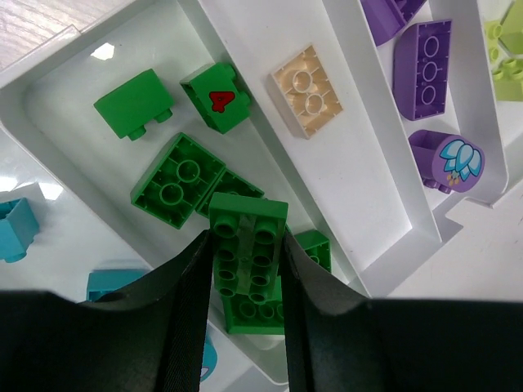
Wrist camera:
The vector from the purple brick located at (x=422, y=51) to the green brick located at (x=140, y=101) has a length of 18.6 cm.
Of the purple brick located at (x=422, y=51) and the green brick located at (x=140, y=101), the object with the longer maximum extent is the purple brick.
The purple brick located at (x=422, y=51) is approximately 3.7 cm in width.
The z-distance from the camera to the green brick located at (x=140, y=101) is 15.0 cm.
